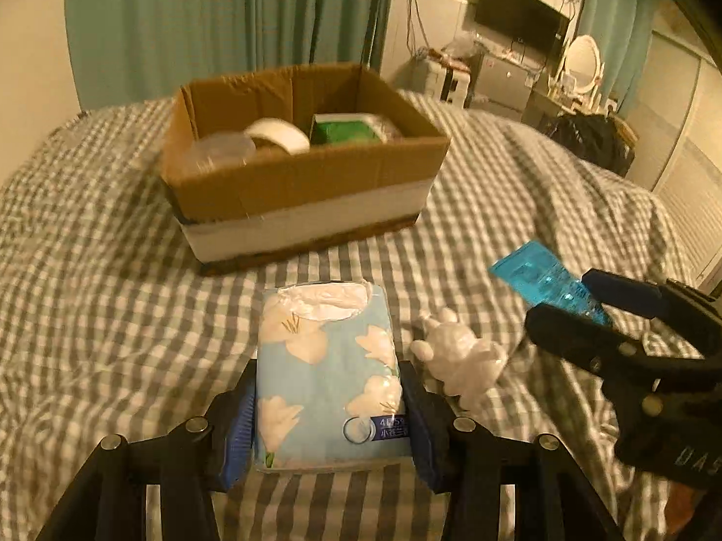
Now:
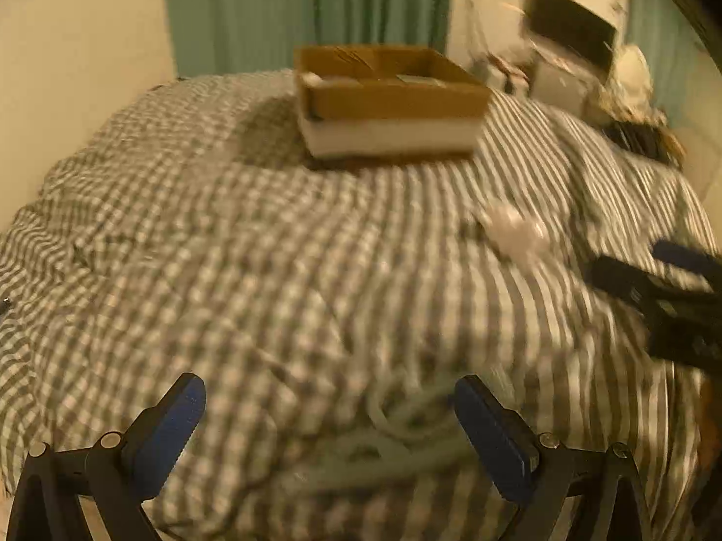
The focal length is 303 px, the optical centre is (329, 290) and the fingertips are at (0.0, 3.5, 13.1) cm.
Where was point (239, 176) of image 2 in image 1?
[113, 300]
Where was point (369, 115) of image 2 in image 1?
[267, 206]
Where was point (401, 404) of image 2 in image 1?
out of view
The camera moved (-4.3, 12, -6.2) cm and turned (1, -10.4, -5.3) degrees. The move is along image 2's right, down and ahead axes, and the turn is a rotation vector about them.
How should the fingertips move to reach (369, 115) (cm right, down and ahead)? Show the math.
Same point in image 1: (267, 206)
Lens distortion: too large to triangulate
Depth by eye ~ 26.7 cm
Right of the camera ~ 4.1 cm
Down from the camera ~ -17.6 cm
From the fingertips = (right, down, depth) - fingertips = (4.1, -17.6, 26.7) - (0.0, 3.5, 13.1) = (4.1, -21.1, 13.6) cm
Between the fingers? no
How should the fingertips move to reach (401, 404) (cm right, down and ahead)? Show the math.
Same point in image 1: out of view, so can't triangulate
Depth by eye ~ 15.4 cm
Right of the camera ~ 4.0 cm
Down from the camera ~ 6.3 cm
From the fingertips = (right, down, depth) - fingertips = (4.0, 6.3, 15.4) - (0.0, 3.5, 13.1) = (4.0, 2.8, 2.3) cm
Between the fingers? no
